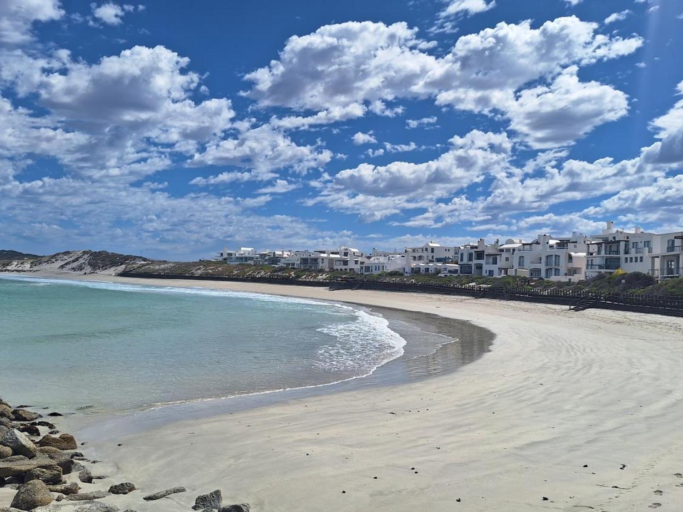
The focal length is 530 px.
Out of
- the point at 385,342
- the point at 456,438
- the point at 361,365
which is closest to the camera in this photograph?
the point at 456,438

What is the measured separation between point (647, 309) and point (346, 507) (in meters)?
35.7

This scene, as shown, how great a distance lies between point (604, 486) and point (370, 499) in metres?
2.67

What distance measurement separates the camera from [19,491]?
5.62 metres

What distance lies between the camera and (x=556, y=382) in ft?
41.8

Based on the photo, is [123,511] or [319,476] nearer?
[123,511]

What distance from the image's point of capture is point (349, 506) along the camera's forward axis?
5.70 meters

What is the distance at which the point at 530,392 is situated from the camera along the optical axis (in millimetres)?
11531

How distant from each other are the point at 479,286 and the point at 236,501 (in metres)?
62.7

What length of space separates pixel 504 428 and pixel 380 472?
284cm

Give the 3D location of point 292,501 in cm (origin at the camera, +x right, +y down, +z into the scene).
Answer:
(-55, 275, 589)

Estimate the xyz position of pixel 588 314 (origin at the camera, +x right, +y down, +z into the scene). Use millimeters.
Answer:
(16590, 3964, 36165)

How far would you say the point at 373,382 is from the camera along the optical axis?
13552mm

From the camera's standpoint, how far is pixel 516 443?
7.79 meters

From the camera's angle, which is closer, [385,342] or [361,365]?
[361,365]

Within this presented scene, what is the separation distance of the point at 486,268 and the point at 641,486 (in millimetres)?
76450

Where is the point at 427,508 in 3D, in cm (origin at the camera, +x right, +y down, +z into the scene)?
(91, 267, 562)

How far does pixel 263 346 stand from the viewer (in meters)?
20.3

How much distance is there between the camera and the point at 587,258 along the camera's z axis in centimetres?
6850

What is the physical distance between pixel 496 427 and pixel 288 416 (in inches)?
147

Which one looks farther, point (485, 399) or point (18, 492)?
point (485, 399)

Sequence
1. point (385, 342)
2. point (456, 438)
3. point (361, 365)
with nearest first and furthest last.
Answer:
point (456, 438) < point (361, 365) < point (385, 342)

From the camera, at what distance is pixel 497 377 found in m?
13.4
